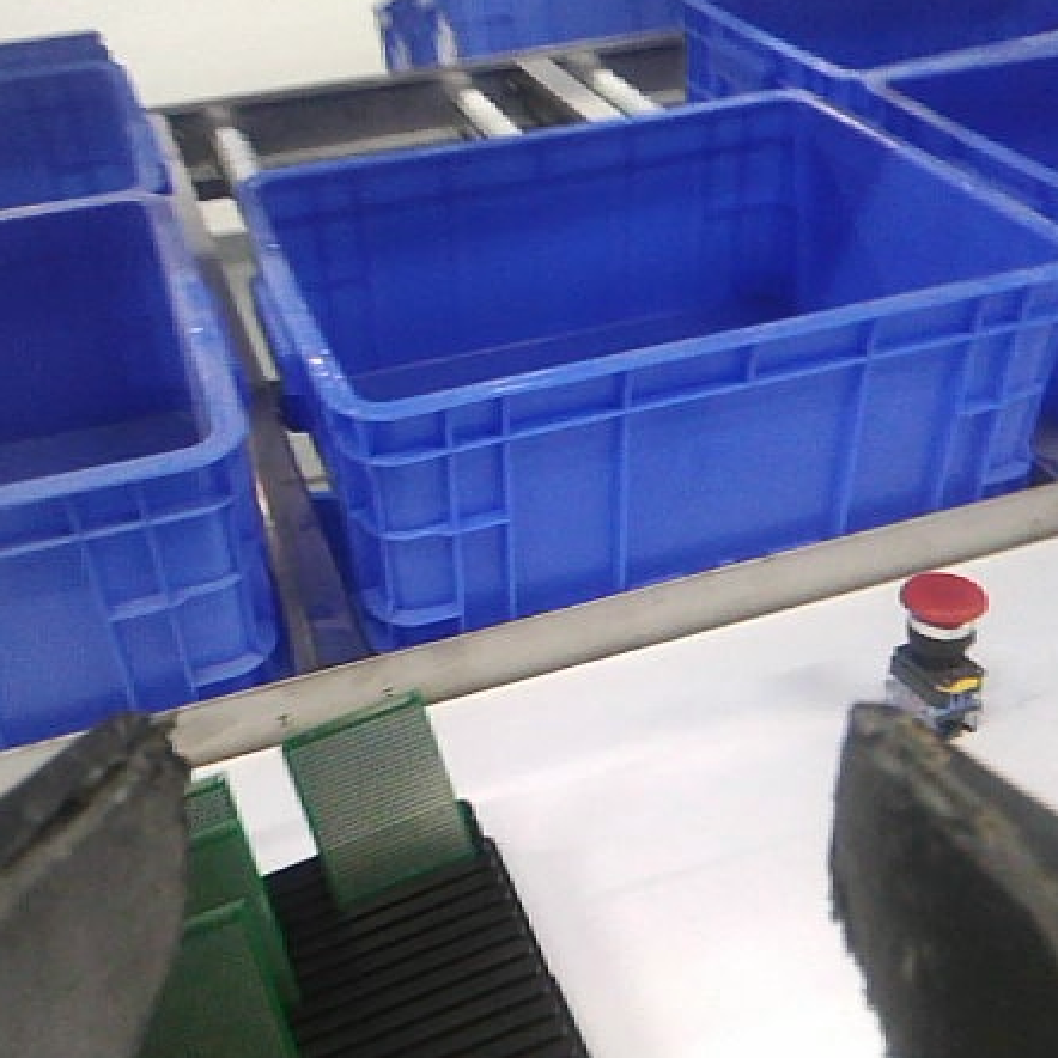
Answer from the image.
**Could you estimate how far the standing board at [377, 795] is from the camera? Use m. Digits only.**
0.473

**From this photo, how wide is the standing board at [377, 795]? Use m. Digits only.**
0.058

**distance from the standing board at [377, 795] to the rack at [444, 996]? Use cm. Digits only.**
8.1

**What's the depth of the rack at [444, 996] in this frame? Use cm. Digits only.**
43.1

